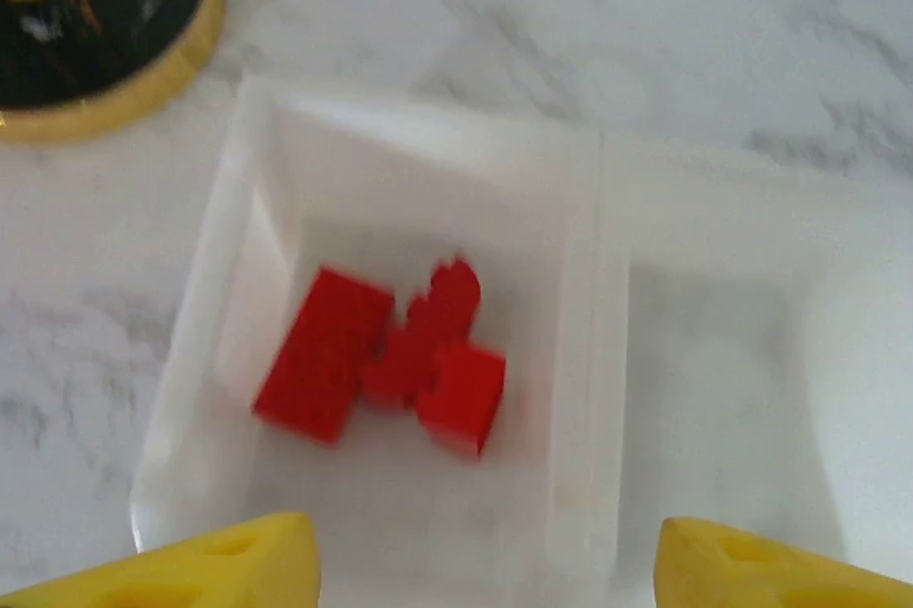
How long would the red lego at [309, 395] be if I held it up to a ruler, in centimeters? 6.2 cm
The red lego at [309, 395] width, in centimeters? 3.1 cm
What's the distance from my viewpoint to the red lego at [309, 395], in centimeters? 23.8 cm
